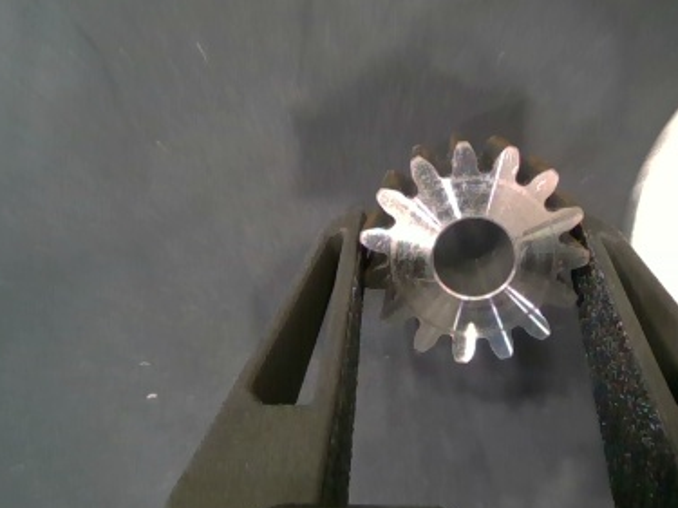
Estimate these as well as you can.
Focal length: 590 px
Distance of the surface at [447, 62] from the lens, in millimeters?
150 mm

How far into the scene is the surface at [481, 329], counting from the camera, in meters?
0.110 m

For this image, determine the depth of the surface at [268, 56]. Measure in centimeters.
15.4 cm

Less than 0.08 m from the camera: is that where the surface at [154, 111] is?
No

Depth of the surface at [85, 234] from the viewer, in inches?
6.6 in

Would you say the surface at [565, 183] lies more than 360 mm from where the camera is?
No

